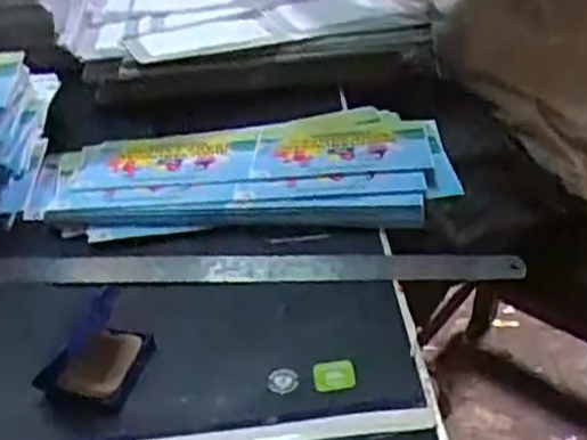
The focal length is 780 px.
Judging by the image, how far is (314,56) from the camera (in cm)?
79.2

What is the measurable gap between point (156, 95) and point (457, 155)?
13.35 inches

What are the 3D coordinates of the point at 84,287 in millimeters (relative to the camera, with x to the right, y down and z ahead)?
(-161, 52, 605)

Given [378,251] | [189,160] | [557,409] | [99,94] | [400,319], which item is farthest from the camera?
[557,409]

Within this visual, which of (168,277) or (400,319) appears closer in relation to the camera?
(400,319)

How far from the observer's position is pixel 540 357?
1.600 meters

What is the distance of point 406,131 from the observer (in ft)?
2.323

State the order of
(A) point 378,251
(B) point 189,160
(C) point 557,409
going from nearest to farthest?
(A) point 378,251
(B) point 189,160
(C) point 557,409

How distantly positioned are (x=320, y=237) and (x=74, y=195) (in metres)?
0.214

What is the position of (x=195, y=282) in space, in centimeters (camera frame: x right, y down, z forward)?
(-7.5, 4.7, 59.9)

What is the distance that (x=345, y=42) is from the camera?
0.793 metres

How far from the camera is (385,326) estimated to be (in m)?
0.538

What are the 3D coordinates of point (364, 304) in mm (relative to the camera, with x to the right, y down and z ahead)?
(51, 61, 562)

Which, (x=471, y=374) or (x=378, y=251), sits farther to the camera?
(x=471, y=374)

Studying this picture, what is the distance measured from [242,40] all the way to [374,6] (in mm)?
157

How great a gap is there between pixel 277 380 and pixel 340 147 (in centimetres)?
25.0

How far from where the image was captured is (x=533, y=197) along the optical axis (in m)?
0.895

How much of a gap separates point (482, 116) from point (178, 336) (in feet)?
1.416

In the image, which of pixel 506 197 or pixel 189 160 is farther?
pixel 506 197

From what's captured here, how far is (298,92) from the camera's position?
887 millimetres

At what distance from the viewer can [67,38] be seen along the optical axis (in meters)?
0.849

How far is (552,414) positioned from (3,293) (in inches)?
44.55

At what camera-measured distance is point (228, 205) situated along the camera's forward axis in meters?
0.633
